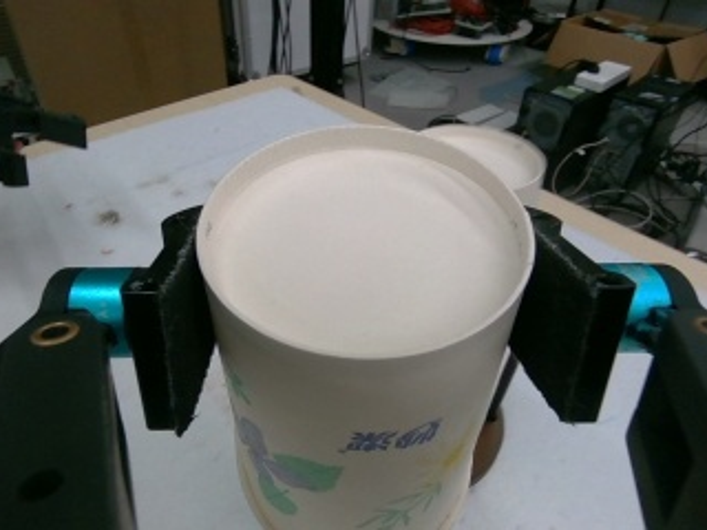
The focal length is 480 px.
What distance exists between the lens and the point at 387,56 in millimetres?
2974

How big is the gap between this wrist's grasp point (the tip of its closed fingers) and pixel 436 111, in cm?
241.3

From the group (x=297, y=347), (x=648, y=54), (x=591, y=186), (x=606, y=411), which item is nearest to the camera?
(x=297, y=347)

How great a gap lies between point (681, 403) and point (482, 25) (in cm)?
320.8

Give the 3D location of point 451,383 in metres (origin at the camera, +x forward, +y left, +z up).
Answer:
(0.078, -0.015, -0.019)

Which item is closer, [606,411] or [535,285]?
[535,285]

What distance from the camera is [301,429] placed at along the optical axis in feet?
0.272

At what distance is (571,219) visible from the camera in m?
0.509

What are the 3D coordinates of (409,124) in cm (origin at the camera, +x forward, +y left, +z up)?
(224.5, -25.6, 64.9)

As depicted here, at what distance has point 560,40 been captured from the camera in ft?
8.257

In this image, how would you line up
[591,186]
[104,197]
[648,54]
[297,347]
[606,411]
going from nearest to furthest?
1. [297,347]
2. [606,411]
3. [104,197]
4. [591,186]
5. [648,54]

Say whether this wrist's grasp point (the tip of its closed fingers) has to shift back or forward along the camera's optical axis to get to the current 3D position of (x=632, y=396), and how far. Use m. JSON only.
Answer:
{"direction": "forward", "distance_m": 0.221}

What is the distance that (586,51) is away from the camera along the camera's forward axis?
7.939 feet

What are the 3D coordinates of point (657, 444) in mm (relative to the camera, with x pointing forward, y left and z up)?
(73, -44, -26)

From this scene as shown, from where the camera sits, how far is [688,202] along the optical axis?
70.26 inches

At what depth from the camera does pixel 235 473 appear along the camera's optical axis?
27.4 cm

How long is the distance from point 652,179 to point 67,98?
7.288ft

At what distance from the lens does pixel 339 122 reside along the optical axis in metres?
0.640

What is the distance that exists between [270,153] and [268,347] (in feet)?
0.147

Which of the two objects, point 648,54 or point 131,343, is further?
point 648,54

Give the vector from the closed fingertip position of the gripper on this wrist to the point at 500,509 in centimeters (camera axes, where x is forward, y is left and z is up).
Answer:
(15.9, -8.1, -12.9)

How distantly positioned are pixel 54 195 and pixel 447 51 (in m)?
3.011

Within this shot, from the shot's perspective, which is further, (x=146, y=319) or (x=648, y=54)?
(x=648, y=54)

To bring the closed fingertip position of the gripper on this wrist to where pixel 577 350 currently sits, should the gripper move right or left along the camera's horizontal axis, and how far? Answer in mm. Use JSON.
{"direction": "right", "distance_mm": 36}

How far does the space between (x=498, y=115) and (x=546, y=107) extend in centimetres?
39.6

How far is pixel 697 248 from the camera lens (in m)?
1.428

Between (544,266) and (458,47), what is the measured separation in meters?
3.420
